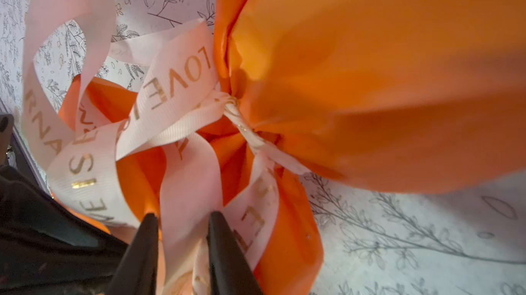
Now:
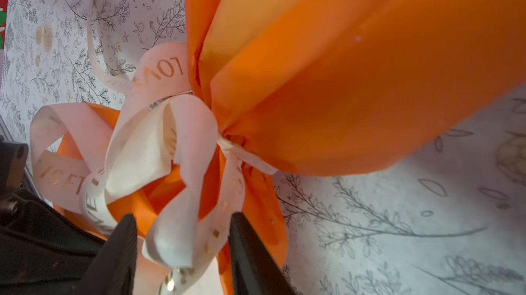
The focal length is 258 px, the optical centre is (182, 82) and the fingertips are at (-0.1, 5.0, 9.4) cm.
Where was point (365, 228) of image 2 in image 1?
[402, 240]
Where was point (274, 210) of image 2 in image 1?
[308, 221]
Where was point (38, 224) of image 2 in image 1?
[24, 212]
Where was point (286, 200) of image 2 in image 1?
[309, 199]
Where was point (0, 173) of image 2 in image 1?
out of view
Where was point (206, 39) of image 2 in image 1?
[244, 11]
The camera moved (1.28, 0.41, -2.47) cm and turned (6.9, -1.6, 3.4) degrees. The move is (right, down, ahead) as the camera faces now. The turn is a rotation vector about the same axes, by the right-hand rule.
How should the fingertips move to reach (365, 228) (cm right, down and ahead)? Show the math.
Same point in image 1: (402, 240)
Lens distortion: small
Without the rotation = (402, 240) rotated by (-6.9, 1.6, -3.4) degrees = (446, 276)
Shift in x = 446 - 365 = 81 px
Pixels from centre = 446 - 182 = 264 px
Depth = (focal length · move right - pixels from centre · move ahead) / shift = (258 · 1.28 - 264 · (-2.47)) / 81 = (330.24 - (-652.08)) / 81 = 982.32 / 81 = 12.1 cm
Right of the camera ≈ 8.6 cm
Down from the camera ≈ 6.4 cm
From the fingertips = (right, down, depth) - fingertips = (8.6, 6.4, 12.1) - (-0.1, 5.0, 9.4) = (8.7, 1.4, 2.7) cm
Between the fingers? no
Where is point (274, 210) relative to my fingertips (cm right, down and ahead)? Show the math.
Same point in image 1: (308, 221)
Lens distortion: small
Without the rotation = (308, 221) rotated by (-6.9, 1.6, -3.4) degrees = (337, 258)
Shift in x = 337 - 274 = 63 px
Pixels from centre = 337 - 182 = 155 px
Depth = (focal length · move right - pixels from centre · move ahead) / shift = (258 · 1.28 - 155 · (-2.47)) / 63 = (330.24 - (-382.85)) / 63 = 713.09 / 63 = 11.3 cm
Right of the camera ≈ 4.0 cm
Down from the camera ≈ 5.3 cm
From the fingertips = (right, down, depth) - fingertips = (4.0, 5.3, 11.3) - (-0.1, 5.0, 9.4) = (4.1, 0.3, 1.9) cm
Between the fingers? no
